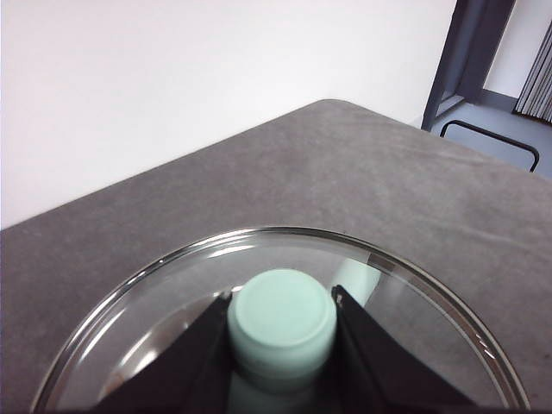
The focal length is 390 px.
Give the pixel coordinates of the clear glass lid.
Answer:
(414,318)

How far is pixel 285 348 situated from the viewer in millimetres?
86

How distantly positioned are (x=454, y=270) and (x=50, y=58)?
1.683 ft

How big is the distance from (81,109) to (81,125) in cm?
2.0

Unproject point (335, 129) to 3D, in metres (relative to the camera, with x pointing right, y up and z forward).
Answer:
(0.099, 0.146, 0.737)

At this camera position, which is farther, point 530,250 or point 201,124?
point 201,124

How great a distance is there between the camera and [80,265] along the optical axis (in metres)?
0.428

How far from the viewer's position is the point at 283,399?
0.093 meters

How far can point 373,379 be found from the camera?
0.073m

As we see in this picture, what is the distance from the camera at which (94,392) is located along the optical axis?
5.38 inches

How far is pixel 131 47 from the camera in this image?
484mm

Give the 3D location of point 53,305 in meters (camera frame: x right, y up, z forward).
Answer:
(-0.223, -0.096, 0.385)

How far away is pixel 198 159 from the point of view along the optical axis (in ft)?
2.034

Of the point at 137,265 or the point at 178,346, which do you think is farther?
the point at 137,265

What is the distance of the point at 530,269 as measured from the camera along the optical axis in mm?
480

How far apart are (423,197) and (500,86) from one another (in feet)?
9.745

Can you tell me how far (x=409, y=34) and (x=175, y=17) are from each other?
2.396ft

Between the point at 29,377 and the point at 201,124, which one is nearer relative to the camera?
the point at 29,377
